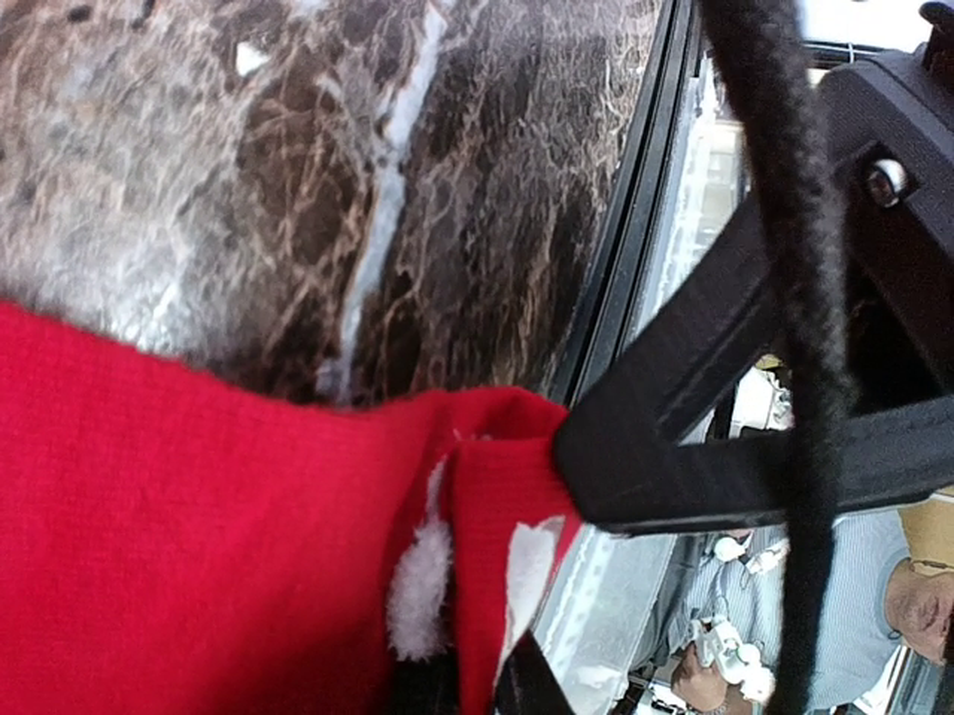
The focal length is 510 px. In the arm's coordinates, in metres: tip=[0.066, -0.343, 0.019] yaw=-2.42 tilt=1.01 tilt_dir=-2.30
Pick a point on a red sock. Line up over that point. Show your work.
Red sock: pixel (206, 535)
Spot straight below the gripper: (439, 610)
Offset right in the picture ≈ -0.043 m
Offset up in the picture ≈ 0.047 m
Picture right, in the arm's axes = (cos(yaw), sin(yaw)) = (cos(-2.42), sin(-2.42)) = (-0.751, -0.661)
Picture up, in the arm's axes = (-sin(yaw), cos(yaw)) = (0.661, -0.751)
Move = offset right × picture right + offset up × picture up = -0.043 × (-0.751, -0.661) + 0.047 × (0.661, -0.751) = (0.063, -0.007) m
New position = tip + move = (0.066, -0.343) + (0.063, -0.007) = (0.129, -0.350) m
Length of the move = √(0.063² + (-0.007)²) = 0.063 m
Already lined up (within 0.02 m)? 0.063 ≥ 0.02, so no
